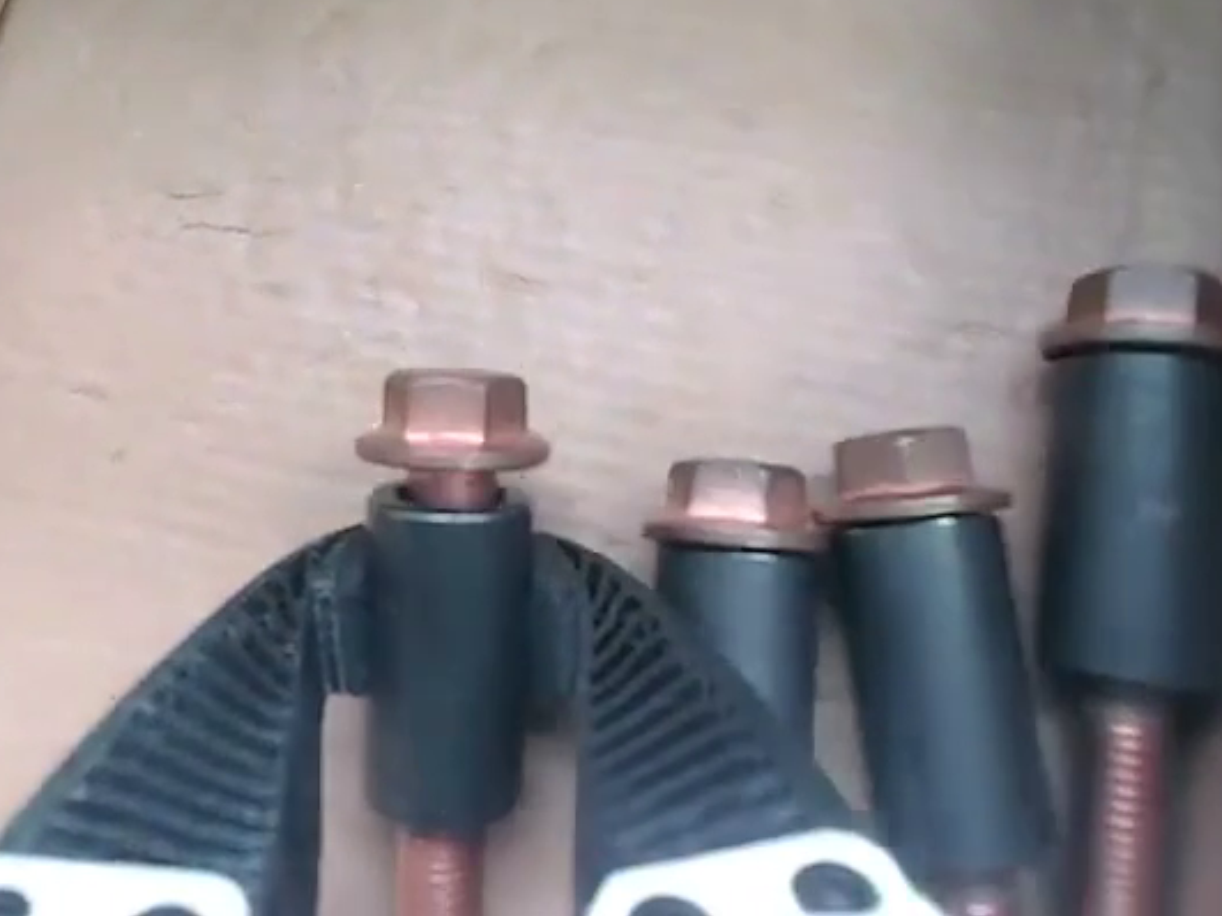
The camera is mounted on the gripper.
width of the bare copper bolt near (732, 505) in inches? Answer: 0.4 inches
Could you tell me how long the bare copper bolt near (732, 505) is in the real world in inches? Answer: 0.7 inches
